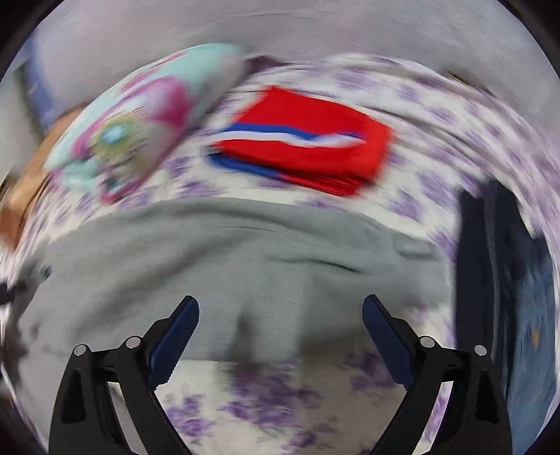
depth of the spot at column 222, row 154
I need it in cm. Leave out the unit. 28.2
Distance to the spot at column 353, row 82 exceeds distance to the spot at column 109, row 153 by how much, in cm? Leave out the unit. 13.3
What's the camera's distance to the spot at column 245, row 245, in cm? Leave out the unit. 22.1
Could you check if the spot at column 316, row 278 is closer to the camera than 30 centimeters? yes
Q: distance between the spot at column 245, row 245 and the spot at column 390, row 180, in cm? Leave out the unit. 20.6
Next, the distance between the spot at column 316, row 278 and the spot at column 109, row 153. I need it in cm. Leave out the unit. 30.0
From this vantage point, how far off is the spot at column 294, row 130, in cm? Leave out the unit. 27.5
